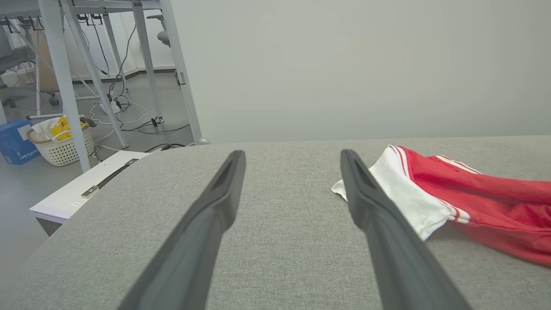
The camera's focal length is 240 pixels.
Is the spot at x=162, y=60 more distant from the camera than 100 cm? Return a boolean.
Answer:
True
